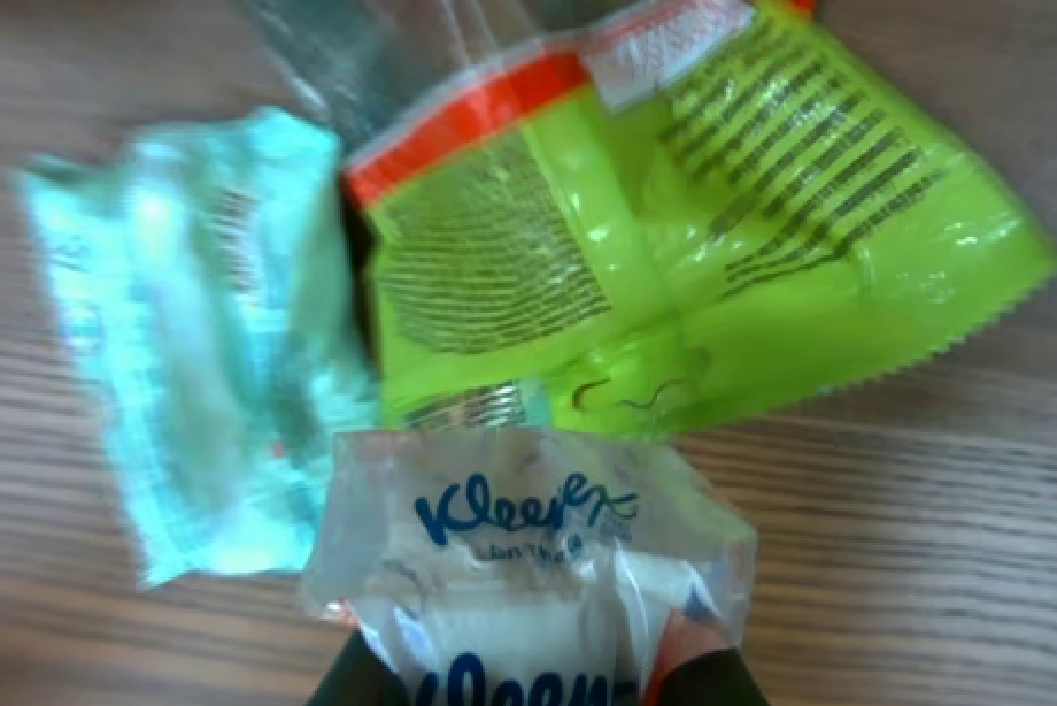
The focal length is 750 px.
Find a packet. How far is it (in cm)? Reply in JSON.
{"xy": [189, 238], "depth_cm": 16.6}
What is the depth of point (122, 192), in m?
0.17
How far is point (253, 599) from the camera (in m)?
0.24
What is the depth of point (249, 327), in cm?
17.1
